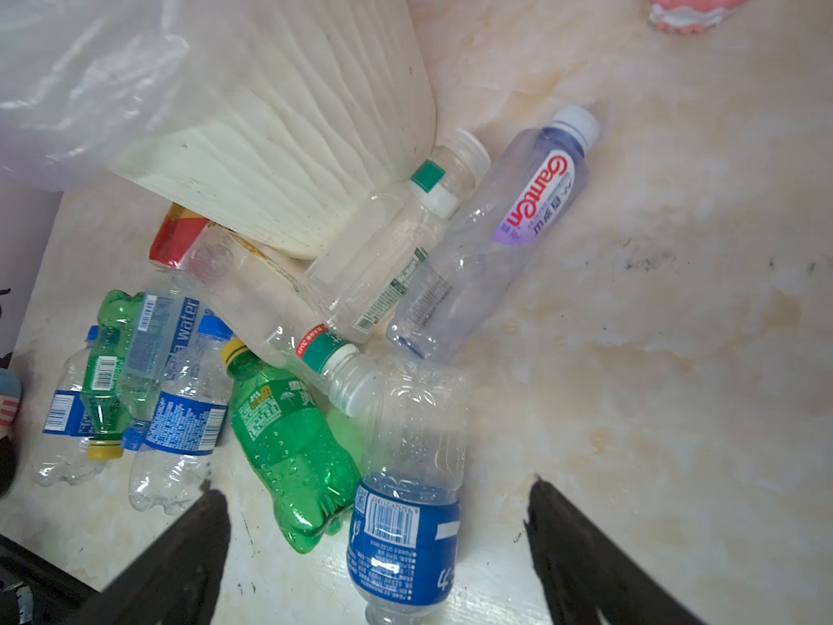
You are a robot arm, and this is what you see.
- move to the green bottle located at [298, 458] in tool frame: 0.06 metres left / 0.11 metres down / 0.11 metres forward
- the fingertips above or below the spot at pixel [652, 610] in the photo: Above
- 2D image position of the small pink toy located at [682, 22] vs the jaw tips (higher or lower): Higher
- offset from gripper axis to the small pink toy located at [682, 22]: 0.20 metres right / 0.14 metres up
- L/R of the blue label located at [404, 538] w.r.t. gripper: Right
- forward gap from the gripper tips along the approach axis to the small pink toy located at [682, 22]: 0.23 metres
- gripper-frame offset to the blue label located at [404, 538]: 0.01 metres right / 0.10 metres down / 0.06 metres forward
